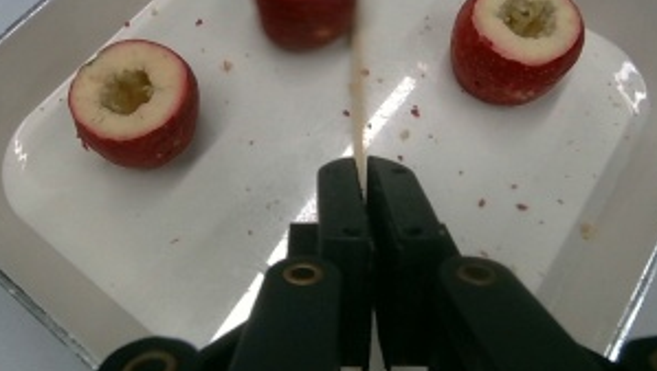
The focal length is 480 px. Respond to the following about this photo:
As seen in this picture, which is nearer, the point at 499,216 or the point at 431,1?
the point at 499,216

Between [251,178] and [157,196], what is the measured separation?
2.3 cm

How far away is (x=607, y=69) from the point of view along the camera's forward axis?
132mm

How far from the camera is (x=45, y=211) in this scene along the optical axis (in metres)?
0.114

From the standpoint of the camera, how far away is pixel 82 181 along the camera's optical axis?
0.117 metres

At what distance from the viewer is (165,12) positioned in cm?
13.5

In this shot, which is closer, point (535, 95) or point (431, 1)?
point (535, 95)

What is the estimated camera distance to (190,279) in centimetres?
10.9

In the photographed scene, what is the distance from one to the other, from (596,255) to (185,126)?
0.324ft

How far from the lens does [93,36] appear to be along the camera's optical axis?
128mm

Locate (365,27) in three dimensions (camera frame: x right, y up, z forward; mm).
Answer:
(10, 45, 134)

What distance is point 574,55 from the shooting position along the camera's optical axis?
0.372ft

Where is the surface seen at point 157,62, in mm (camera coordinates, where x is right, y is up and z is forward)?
(-40, 28, 108)

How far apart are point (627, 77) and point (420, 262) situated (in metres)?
0.097

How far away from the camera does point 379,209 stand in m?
0.084

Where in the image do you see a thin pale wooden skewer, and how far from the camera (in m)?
(354,93), 0.126 m

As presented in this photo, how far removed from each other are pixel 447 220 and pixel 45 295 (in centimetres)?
8.9
